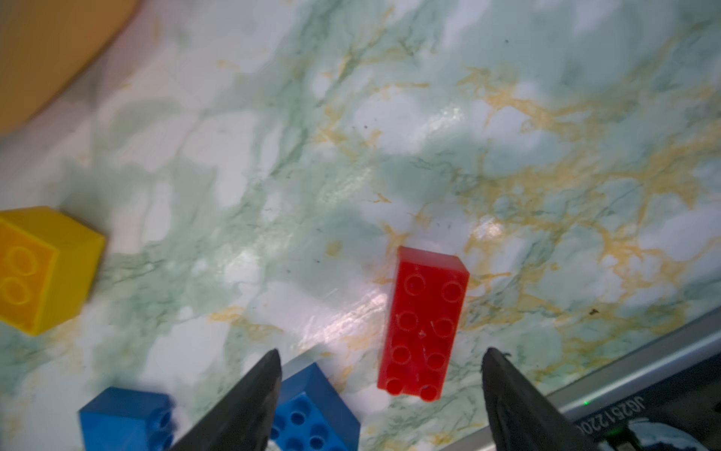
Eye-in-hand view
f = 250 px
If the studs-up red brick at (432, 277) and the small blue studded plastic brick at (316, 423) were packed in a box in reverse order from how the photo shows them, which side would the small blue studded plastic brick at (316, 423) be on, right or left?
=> right
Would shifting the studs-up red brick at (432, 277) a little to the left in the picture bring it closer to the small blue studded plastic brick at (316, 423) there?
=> yes
